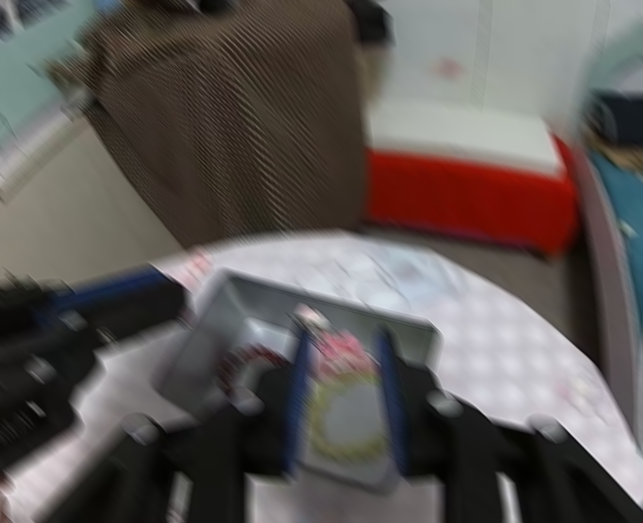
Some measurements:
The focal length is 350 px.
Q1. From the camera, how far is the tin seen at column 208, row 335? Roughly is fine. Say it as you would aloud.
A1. twenty-two centimetres

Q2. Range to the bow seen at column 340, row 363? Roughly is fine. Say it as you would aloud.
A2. thirteen centimetres

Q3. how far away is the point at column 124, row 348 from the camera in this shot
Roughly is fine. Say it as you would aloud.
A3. twenty-eight centimetres

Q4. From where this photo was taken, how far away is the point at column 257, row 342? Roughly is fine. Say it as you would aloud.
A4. twenty-six centimetres

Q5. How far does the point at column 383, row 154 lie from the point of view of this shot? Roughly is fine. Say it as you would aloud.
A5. one hundred centimetres

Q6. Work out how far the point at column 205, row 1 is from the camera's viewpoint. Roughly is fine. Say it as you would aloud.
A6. eighty-three centimetres

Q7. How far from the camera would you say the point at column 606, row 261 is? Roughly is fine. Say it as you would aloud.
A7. sixty-five centimetres

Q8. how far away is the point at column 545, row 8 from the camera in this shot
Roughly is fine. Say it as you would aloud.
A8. sixty-nine centimetres

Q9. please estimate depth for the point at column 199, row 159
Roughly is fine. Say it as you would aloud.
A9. sixty-four centimetres

